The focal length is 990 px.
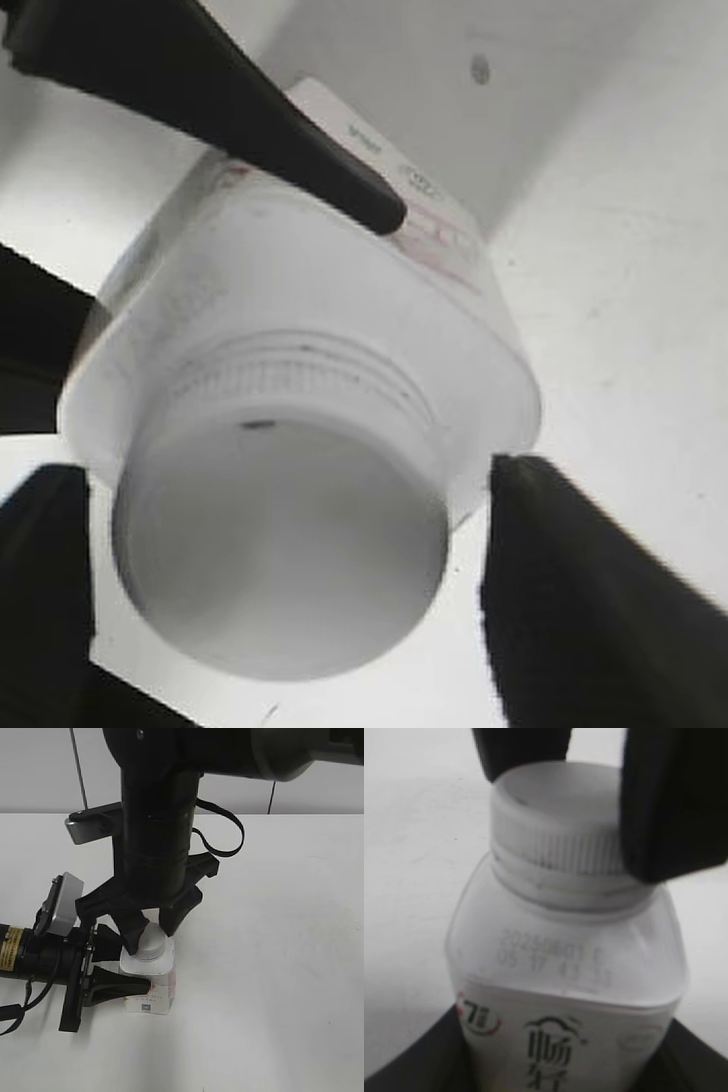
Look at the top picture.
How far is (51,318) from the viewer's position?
0.164 meters

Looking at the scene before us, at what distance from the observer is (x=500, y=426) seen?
13.6 centimetres

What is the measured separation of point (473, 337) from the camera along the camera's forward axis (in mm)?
133

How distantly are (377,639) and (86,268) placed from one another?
14.0 cm

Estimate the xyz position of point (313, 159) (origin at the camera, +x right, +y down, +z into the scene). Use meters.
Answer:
(-0.008, -0.032, 0.154)

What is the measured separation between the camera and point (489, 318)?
142 mm

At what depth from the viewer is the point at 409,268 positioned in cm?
13.2

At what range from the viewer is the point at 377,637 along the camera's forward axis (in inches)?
4.63

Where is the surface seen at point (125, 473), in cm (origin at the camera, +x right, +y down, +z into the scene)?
(-2.8, 1.3, 11.3)

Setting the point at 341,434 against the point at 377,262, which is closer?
the point at 341,434

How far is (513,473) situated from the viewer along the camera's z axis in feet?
0.372

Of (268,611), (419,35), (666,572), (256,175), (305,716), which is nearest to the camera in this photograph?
(666,572)

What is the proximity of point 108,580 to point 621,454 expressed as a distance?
0.135 m

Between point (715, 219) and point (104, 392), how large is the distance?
0.481 feet

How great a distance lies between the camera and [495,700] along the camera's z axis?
274mm

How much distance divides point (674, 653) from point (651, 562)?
0.016 meters

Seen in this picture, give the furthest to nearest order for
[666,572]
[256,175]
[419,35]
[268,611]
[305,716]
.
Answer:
[305,716], [419,35], [256,175], [268,611], [666,572]

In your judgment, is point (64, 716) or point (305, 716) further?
point (305, 716)

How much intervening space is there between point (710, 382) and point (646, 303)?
0.99 inches

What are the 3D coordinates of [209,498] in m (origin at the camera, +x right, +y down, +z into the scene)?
(-0.017, 0.015, 0.110)

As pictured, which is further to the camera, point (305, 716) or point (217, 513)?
point (305, 716)

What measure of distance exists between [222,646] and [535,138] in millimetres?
139

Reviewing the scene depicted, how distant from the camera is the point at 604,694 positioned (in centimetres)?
8.5
